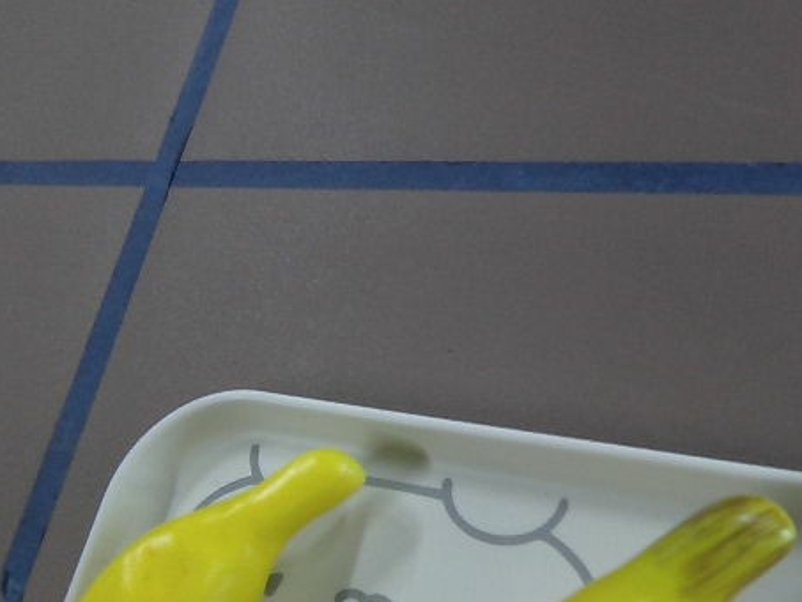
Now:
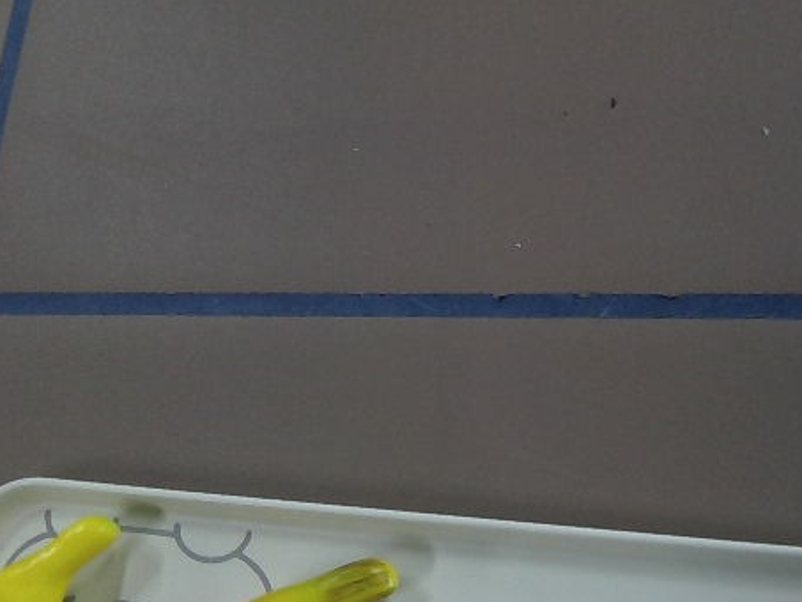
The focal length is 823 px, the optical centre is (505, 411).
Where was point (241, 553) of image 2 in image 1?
[549, 533]
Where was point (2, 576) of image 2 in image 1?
[187, 524]
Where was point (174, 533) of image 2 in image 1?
[442, 493]
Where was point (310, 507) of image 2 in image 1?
[683, 463]
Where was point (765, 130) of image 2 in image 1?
out of view
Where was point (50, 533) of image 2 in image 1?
[255, 478]
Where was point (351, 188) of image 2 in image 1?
[729, 25]
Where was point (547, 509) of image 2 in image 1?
out of view
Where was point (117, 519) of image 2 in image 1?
[360, 462]
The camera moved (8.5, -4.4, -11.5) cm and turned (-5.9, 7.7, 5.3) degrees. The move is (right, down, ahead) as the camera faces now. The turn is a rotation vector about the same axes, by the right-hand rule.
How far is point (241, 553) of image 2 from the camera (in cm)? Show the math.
Same point in image 1: (549, 533)
Lens distortion: small
Without the rotation = (549, 533) rotated by (5.9, -7.7, -5.3) degrees = (445, 448)
Parallax in x = 445 − 241 = 204 px
Pixels from centre = 445 − 505 = -60 px
Depth = (focal length × move right − pixels from centre × move ahead) ÷ parallax = (823 × 8.5 − (-60) × (-11.5)) ÷ 204 = (6995.5 − 690) ÷ 204 = 6305.5 ÷ 204 = 30.9 cm
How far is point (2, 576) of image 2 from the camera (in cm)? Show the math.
Same point in image 1: (187, 524)
Lens distortion: small
Without the rotation = (187, 524) rotated by (5.9, -7.7, -5.3) degrees = (65, 479)
Parallax in y = 479 − 576 = -97 px
Pixels from centre = 479 − 411 = 68 px
Depth = (focal length × move down − pixels from centre × move ahead) ÷ parallax = (823 × (-4.4) − 68 × (-11.5)) ÷ (-97) = (-3621.2 − (-782)) ÷ (-97) = -2839.2 ÷ (-97) = 29.3 cm
